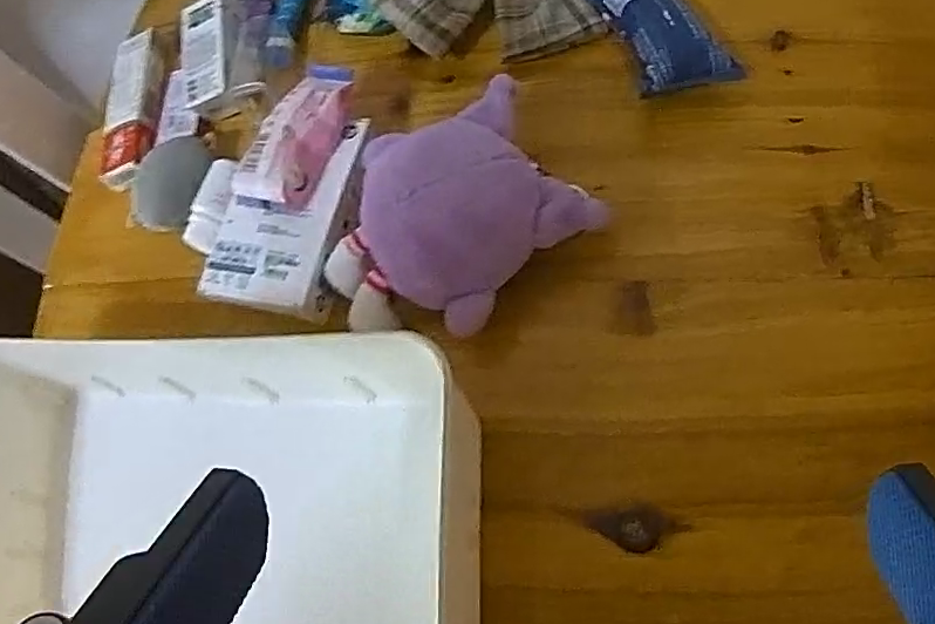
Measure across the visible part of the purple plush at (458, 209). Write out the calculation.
Real size ≈ 12.6 cm
Opposite edges: (345, 293), (528, 159)
Apparent size = √((528 − 345)² + (293 − 159)²) = 227 px
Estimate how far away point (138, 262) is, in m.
0.450
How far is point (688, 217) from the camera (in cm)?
41.3
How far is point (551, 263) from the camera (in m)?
0.411
